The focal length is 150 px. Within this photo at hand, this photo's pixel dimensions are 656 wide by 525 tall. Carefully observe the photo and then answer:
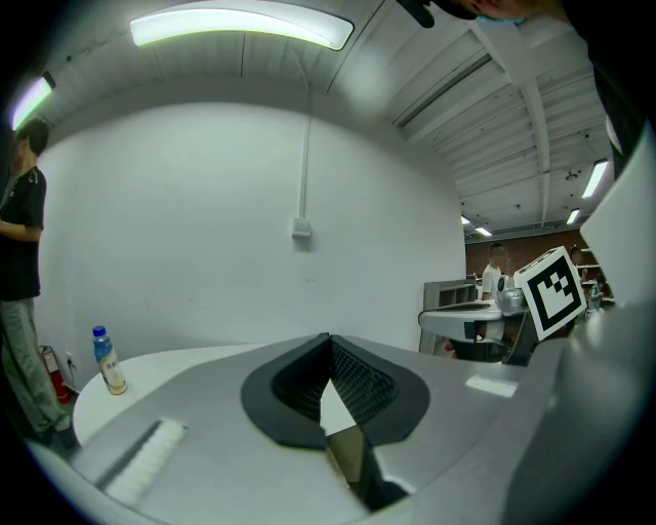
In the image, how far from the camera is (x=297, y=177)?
832 millimetres

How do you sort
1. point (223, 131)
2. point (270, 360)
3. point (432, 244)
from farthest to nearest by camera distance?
point (432, 244) > point (223, 131) > point (270, 360)

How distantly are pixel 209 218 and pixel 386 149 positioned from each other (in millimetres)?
1448

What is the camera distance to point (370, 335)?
0.966 metres

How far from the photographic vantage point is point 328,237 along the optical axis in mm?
886

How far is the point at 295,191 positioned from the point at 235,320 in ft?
2.498

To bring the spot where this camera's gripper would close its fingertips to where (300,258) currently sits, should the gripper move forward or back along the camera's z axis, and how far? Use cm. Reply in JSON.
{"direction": "forward", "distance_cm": 70.8}

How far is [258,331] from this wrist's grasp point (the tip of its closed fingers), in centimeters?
77.0

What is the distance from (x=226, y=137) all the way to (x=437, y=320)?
3.946ft

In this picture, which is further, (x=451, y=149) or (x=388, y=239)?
(x=451, y=149)

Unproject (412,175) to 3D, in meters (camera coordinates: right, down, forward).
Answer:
(0.799, -0.808, 1.255)

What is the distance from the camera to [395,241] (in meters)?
1.088

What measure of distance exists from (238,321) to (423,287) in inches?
54.29

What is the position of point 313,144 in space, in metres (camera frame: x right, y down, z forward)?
(-0.101, -0.774, 0.880)

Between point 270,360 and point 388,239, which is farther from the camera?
point 388,239

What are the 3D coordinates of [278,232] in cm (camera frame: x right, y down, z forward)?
(-26.2, -15.0, 78.0)

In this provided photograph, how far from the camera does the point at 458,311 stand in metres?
0.146

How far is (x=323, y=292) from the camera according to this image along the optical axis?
85.6 cm

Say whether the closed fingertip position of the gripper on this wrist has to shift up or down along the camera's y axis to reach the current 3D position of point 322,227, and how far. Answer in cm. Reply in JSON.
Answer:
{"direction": "up", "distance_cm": 24.7}

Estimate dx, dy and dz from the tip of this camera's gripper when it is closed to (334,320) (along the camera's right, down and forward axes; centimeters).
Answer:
(2.9, 29.8, 76.2)

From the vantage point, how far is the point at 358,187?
3.247 feet

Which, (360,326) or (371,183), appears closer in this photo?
(360,326)

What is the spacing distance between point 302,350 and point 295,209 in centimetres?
82.5

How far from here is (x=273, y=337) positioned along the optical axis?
0.737 metres

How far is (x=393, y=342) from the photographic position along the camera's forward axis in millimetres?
1043

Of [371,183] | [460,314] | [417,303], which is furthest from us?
[417,303]

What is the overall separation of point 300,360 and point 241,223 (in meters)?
0.801
